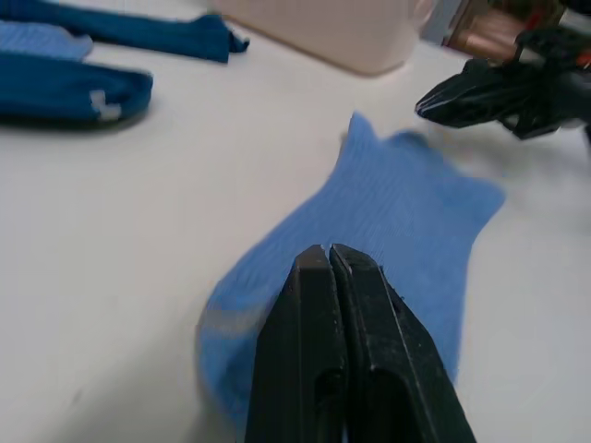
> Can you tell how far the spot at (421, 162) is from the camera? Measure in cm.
The spot at (421, 162) sits about 22.0 cm away.
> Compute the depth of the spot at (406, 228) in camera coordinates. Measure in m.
Roughly 0.166 m from the viewpoint.
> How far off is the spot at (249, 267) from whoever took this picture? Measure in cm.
Approximately 12.7 cm.
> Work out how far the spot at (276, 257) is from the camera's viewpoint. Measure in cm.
The camera is 13.3 cm from the spot at (276, 257).
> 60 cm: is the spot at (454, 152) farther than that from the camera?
no
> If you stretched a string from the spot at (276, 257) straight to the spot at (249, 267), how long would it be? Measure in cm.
1.1 cm or so.
